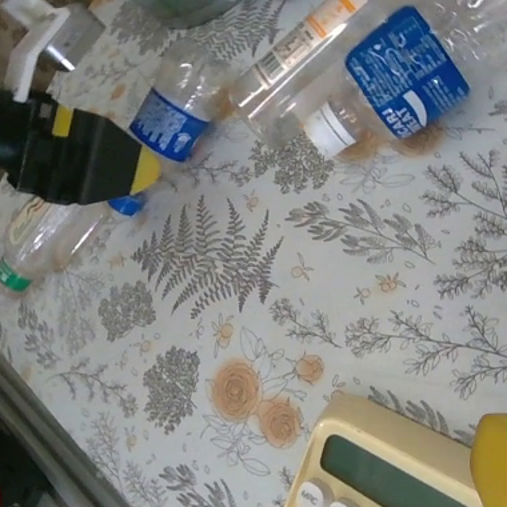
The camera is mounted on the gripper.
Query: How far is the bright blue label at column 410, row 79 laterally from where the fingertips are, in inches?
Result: 4.4 inches right.
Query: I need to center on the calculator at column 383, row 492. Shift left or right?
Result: Right.
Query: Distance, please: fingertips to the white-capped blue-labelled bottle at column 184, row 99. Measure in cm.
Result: 35.6 centimetres.
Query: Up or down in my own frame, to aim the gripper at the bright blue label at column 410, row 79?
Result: Up.
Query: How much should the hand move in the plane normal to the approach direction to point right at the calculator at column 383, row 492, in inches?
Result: 3.3 inches right, then 5.6 inches down.
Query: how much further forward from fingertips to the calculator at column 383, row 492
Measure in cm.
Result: 10.6 centimetres.
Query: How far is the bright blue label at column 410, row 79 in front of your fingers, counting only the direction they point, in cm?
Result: 22.5 centimetres.
